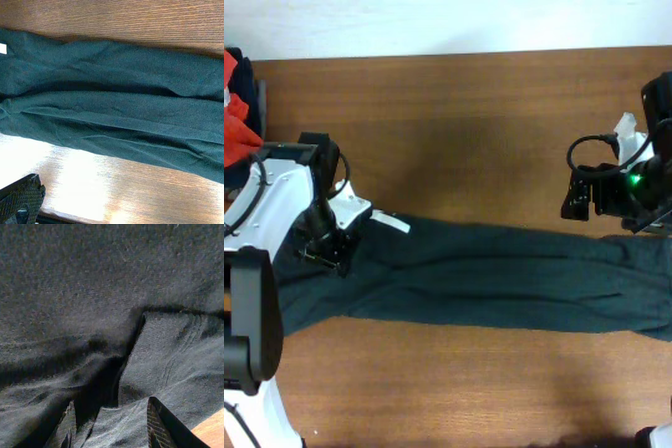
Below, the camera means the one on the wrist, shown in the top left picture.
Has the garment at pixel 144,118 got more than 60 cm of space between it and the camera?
No
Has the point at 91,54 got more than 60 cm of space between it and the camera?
No
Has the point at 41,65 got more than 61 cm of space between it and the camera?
No
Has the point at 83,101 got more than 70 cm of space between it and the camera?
No
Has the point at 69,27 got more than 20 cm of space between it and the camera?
Yes
